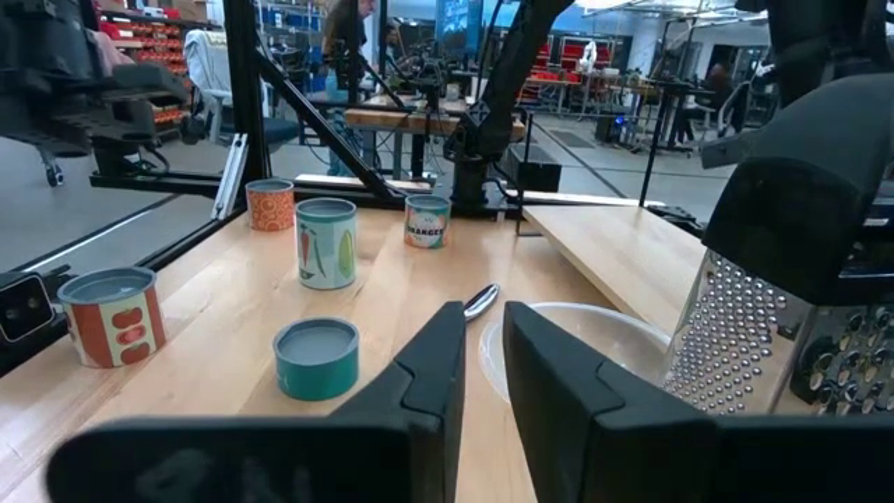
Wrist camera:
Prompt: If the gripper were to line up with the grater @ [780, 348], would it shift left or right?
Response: Looks like right.

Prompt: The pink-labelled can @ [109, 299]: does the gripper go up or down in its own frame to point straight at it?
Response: Shift down.

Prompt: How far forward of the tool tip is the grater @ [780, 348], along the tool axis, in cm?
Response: It's 5.0 cm.

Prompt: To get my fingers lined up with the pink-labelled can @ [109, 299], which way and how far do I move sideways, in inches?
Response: Approximately 10.3 in left.

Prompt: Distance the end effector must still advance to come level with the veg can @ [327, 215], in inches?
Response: 13.9 in in the pointing direction.

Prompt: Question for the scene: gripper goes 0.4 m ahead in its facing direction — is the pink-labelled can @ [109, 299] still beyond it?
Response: no

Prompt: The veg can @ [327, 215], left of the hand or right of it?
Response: Left, that's it.

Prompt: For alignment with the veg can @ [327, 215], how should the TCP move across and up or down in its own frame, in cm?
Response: Go 13.2 cm left and 7.4 cm down.

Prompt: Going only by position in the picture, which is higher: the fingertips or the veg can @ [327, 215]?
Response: The veg can @ [327, 215] is higher in the picture.

